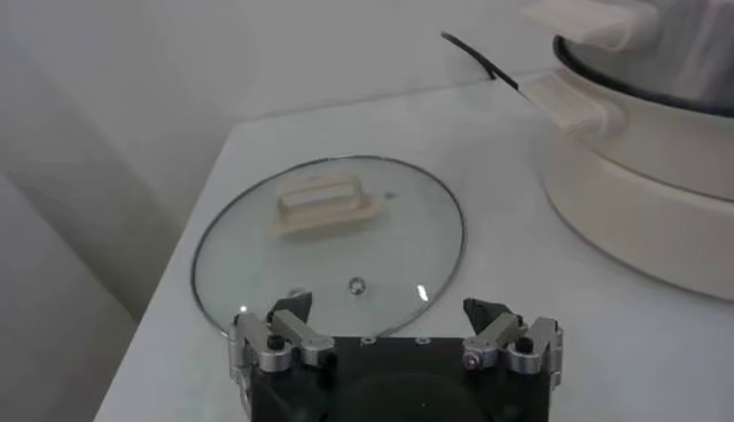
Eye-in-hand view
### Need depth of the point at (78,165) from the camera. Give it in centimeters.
65.7 centimeters

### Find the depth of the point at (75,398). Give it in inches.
22.4 inches

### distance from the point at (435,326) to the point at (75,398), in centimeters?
60.0 centimeters

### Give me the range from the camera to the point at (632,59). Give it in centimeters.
23.9 centimeters

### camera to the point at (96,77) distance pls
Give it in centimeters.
57.2 centimeters

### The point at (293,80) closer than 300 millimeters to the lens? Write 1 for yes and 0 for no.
0

